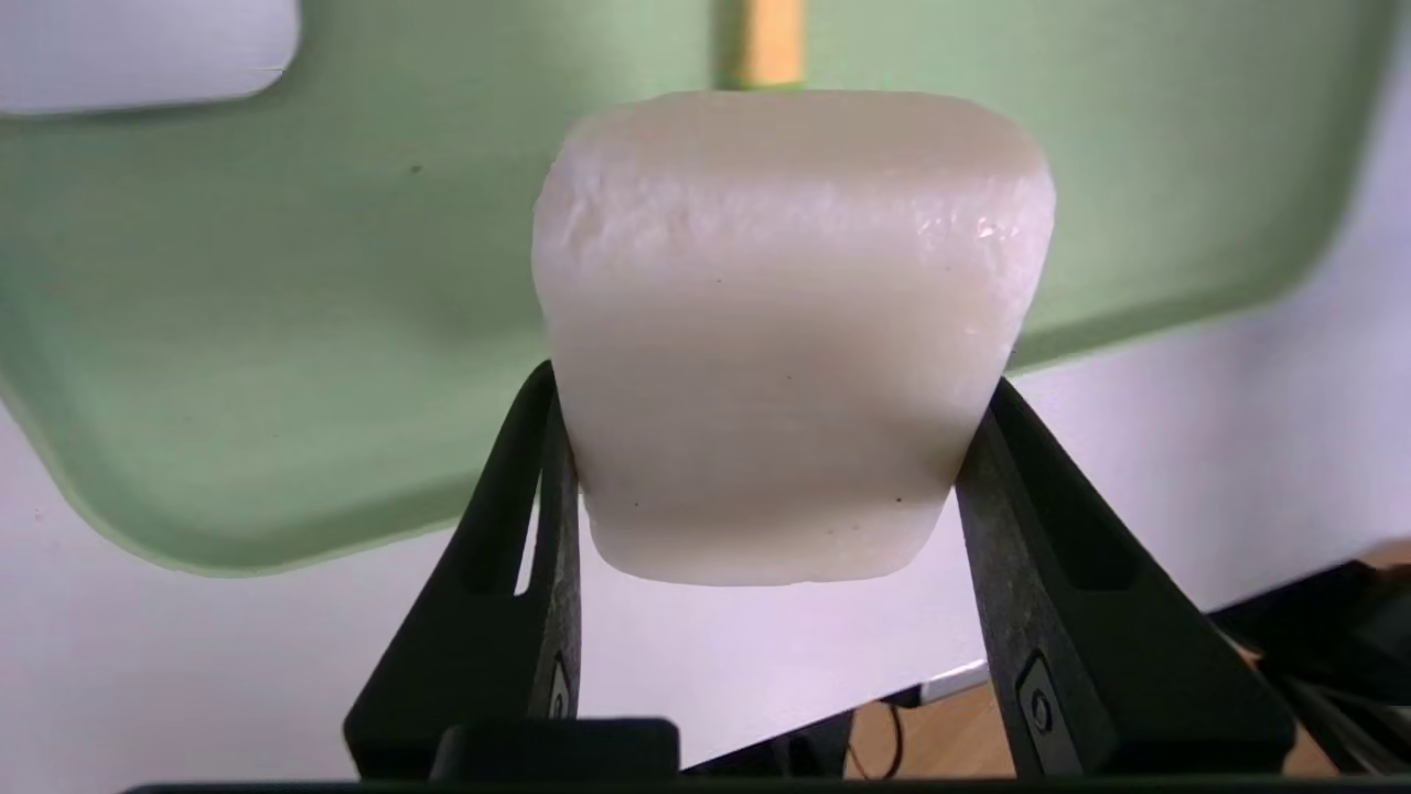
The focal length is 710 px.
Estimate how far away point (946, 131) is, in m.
0.081
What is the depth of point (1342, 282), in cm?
27.8
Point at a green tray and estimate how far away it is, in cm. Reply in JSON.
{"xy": [221, 332], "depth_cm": 16.3}
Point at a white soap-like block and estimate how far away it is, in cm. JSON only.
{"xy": [788, 332], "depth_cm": 8.6}
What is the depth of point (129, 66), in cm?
11.9
